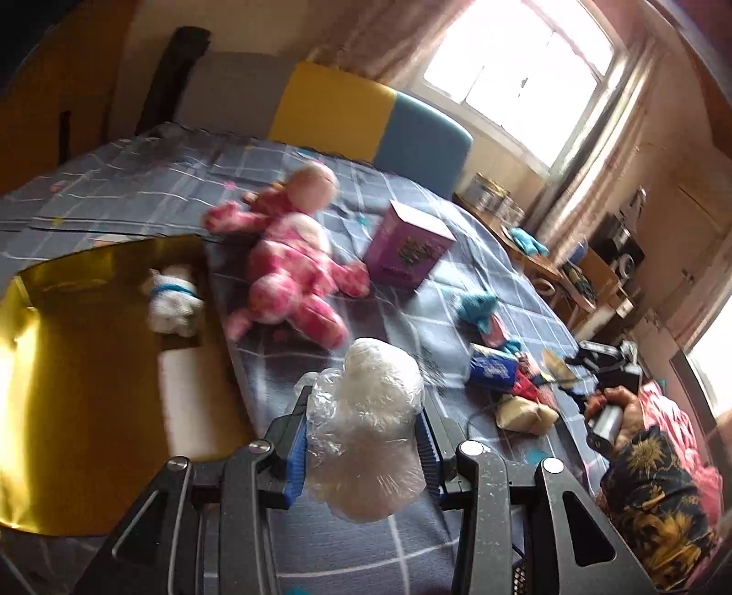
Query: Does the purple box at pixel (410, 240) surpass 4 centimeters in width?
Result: Yes
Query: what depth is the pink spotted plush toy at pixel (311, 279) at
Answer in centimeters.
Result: ~28.7 centimeters
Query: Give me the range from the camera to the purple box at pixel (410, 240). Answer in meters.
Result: ~0.391 meters
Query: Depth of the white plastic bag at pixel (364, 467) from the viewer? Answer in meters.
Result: ~0.096 meters
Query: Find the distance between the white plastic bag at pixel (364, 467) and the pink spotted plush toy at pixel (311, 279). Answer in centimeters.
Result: ~22.1 centimeters
